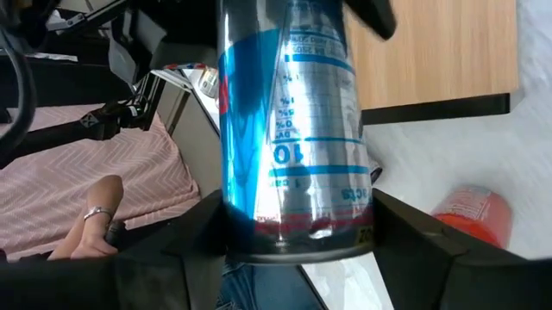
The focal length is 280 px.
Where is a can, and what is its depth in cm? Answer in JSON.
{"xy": [297, 184], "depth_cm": 7.9}
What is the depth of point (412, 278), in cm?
7.2
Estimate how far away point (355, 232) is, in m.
0.080
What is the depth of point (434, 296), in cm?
6.3
